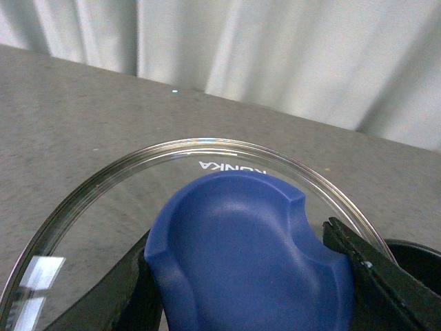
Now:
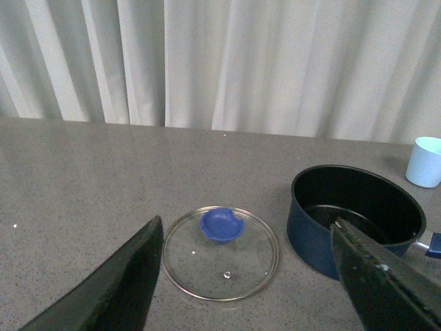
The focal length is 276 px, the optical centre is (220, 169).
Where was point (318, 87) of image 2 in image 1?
[386, 58]
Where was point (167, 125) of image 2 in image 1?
[139, 75]
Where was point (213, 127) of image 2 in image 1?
[207, 91]
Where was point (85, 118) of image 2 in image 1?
[20, 44]
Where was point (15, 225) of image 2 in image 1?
out of view
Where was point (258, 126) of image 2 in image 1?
[275, 99]
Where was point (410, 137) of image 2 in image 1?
out of view
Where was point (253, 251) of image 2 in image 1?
out of view
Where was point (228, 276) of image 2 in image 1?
out of view
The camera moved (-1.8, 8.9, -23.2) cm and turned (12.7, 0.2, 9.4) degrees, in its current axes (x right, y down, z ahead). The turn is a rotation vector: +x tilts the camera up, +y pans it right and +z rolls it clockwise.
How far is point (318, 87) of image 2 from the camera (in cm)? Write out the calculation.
In image 1: (386, 58)
Lens distortion: small
Corrected for the turn = (386, 58) rotated by (-12.7, -0.2, -9.4) degrees = (359, 101)
Disparity in x = 359 - 318 = 41 px
Pixels from centre = 359 - 220 = 139 px
Depth = (focal length × move right - pixels from centre × move ahead) / disparity = (276 × (-1.8) - 139 × (-23.2)) / 41 = (-496.8 - (-3224.8)) / 41 = 2728 / 41 = 66.5 cm
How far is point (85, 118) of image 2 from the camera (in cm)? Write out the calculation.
In image 1: (20, 44)
Lens distortion: small
Corrected for the turn = (20, 44) rotated by (-12.7, -0.2, -9.4) degrees = (18, 143)
Disparity in x = 18 - 85 = -67 px
Pixels from centre = 18 - 220 = -202 px
Depth = (focal length × move right - pixels from centre × move ahead) / disparity = (276 × (-1.8) - (-202) × (-23.2)) / (-67) = (-496.8 - 4686.4) / (-67) = -5183.2 / (-67) = 77.4 cm
